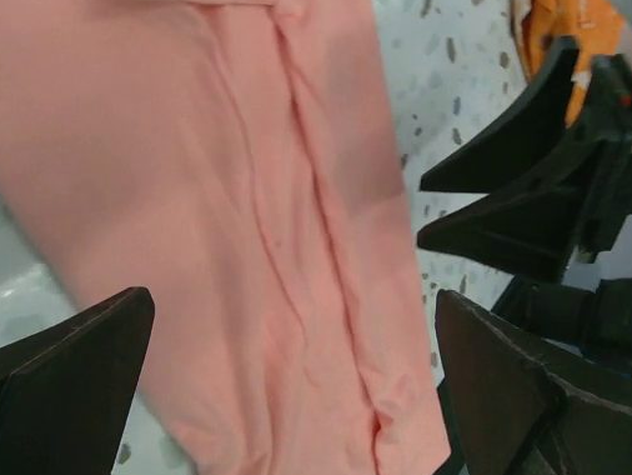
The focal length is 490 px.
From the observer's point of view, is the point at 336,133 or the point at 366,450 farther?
the point at 366,450

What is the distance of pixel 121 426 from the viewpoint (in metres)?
0.13

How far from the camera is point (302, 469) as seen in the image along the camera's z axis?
0.33 meters

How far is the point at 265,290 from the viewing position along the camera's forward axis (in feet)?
0.93

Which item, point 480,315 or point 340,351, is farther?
point 340,351

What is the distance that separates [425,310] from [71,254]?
298mm

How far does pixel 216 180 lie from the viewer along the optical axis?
0.787 feet

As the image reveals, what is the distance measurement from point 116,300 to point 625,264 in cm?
83.4

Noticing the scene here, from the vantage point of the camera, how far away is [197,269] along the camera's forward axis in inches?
9.61

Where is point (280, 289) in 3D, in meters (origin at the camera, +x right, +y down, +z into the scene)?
(-0.021, 0.030, 0.291)

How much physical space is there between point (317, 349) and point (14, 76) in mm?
229

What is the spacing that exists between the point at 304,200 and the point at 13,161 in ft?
0.50

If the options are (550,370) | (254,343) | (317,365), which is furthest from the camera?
(317,365)

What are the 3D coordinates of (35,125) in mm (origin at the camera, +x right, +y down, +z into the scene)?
(-106, -42, 182)

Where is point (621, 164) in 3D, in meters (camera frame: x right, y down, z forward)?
(0.133, -0.032, 0.209)

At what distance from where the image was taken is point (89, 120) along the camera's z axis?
0.20m

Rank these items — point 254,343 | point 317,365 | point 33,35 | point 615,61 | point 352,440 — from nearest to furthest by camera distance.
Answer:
point 33,35 → point 615,61 → point 254,343 → point 317,365 → point 352,440

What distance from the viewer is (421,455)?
423 millimetres

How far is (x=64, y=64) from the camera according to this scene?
0.606 ft

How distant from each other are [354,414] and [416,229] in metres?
0.15

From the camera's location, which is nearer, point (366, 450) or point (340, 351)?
point (340, 351)

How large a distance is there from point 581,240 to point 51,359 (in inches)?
9.93

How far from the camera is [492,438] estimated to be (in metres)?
0.10
